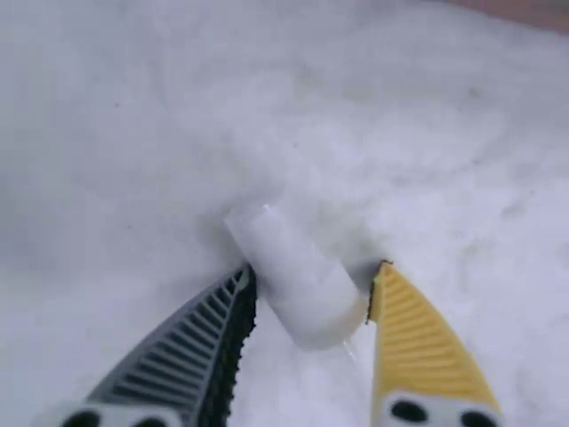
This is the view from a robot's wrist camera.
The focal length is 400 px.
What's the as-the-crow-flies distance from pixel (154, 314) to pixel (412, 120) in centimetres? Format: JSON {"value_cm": 9.6}
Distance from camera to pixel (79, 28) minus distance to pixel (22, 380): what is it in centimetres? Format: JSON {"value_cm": -2.6}
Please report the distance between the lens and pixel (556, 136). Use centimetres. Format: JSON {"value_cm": 11.6}
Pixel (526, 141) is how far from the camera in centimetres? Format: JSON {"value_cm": 11.6}
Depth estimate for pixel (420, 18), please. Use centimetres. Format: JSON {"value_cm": 10.5}
